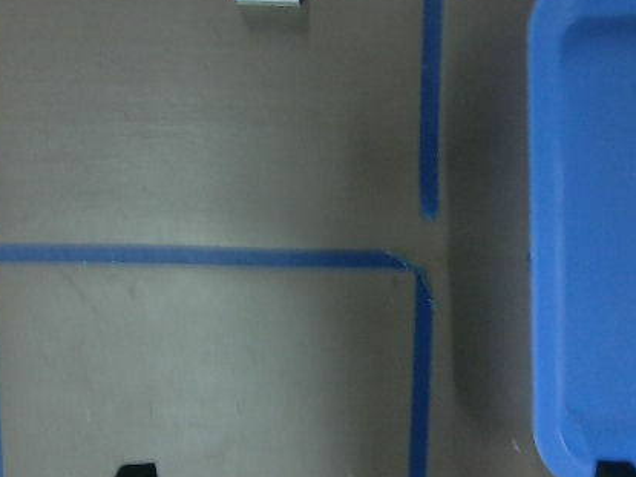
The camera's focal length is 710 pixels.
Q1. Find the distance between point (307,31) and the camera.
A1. 36.5 centimeters

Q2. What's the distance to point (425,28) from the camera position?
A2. 36.4 centimeters

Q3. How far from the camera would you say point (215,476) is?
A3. 41.6 centimeters

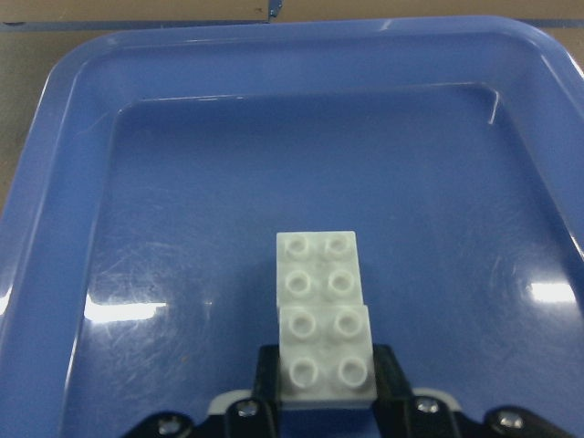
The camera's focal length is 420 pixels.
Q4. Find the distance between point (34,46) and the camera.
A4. 27.2 centimeters

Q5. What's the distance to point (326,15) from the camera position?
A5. 29.4 centimeters

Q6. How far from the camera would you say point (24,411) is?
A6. 14.4 centimeters

